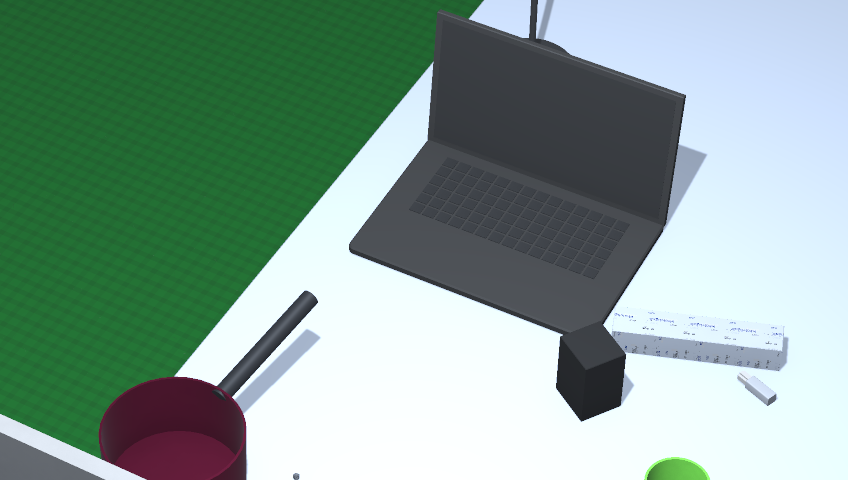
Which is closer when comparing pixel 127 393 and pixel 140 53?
pixel 127 393

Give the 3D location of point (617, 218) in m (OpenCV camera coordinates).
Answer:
(0.250, -0.028, 3.472)

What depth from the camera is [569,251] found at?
342.7 cm

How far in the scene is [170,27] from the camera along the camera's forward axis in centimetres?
496.9

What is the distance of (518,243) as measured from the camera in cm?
343.7

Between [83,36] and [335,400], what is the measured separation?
6.086 ft

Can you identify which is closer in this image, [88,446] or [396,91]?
[88,446]

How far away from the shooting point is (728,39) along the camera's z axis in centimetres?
374.3

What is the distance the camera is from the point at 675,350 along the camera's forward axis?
3307 mm

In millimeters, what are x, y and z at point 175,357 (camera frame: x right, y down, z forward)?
(-406, 192, 4392)

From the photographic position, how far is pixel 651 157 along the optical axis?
3.407 meters

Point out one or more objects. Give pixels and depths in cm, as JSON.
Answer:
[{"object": "plug", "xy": [757, 388], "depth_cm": 326.8}]

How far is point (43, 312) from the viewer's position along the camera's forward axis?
4.457 meters

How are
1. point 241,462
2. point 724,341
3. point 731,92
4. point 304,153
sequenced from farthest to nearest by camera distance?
point 304,153
point 731,92
point 724,341
point 241,462

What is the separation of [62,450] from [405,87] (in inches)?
88.70

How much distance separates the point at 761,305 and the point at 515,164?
38.0 centimetres

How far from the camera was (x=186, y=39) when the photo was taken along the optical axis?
494.6cm

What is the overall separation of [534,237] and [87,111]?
156.6 centimetres
